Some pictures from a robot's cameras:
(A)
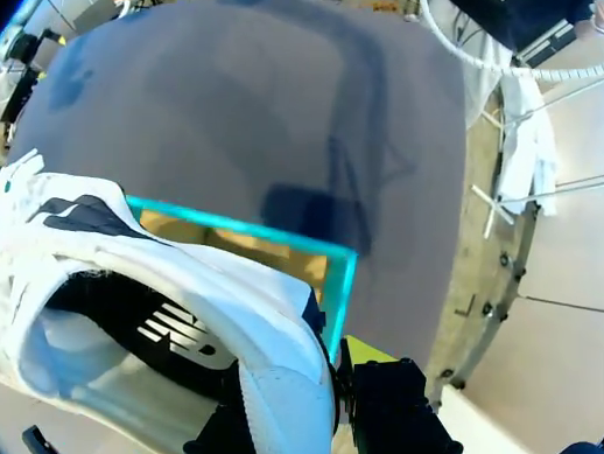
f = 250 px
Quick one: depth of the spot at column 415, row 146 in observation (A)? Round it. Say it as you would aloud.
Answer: Forty-two centimetres
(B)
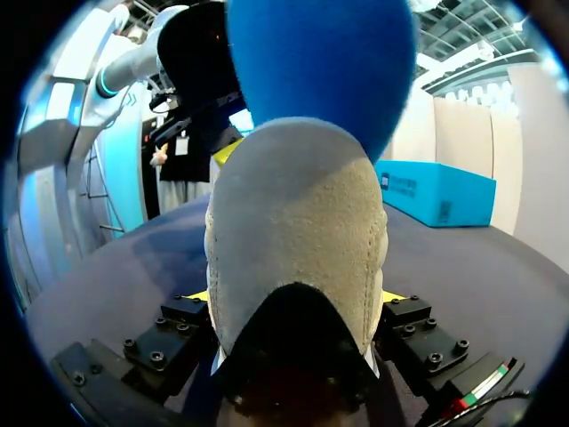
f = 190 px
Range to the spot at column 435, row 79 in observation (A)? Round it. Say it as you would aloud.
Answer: Forty-four centimetres
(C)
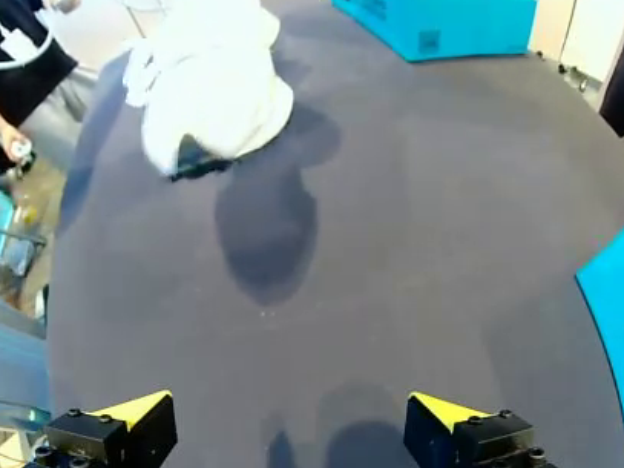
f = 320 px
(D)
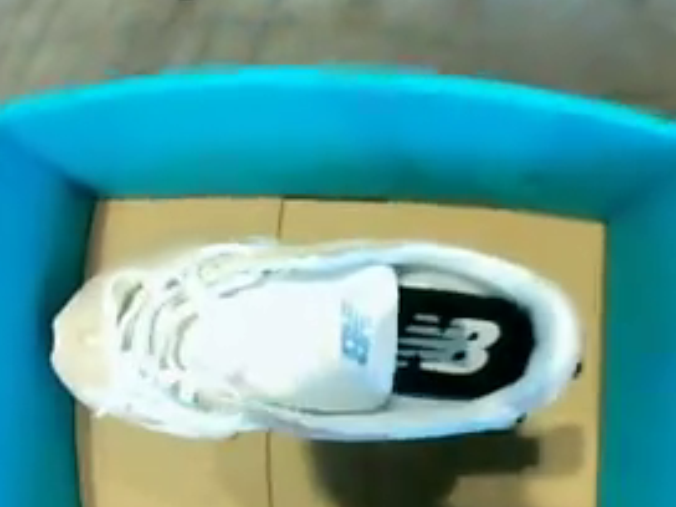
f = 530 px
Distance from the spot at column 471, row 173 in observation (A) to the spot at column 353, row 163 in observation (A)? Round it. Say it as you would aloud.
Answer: One hundred twenty-five centimetres
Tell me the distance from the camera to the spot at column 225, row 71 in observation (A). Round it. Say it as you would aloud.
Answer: Forty-three centimetres
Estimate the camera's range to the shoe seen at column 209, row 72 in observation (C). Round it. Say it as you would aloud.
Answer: Nineteen centimetres
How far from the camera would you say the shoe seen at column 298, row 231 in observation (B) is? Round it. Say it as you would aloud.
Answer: Six centimetres
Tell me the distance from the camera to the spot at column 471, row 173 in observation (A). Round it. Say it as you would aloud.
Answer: One hundred twenty-two centimetres
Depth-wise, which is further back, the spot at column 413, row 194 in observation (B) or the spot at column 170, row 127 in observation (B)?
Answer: The spot at column 413, row 194 in observation (B)
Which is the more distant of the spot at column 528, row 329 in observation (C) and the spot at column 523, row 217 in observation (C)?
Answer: The spot at column 523, row 217 in observation (C)
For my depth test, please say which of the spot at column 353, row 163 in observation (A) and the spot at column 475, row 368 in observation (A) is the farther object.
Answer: The spot at column 475, row 368 in observation (A)
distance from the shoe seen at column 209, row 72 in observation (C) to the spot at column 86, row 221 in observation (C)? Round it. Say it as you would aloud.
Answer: Thirty-six centimetres
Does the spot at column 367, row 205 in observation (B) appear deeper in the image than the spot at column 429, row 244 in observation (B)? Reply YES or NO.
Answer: NO
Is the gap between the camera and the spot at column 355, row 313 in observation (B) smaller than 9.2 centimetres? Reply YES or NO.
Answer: YES
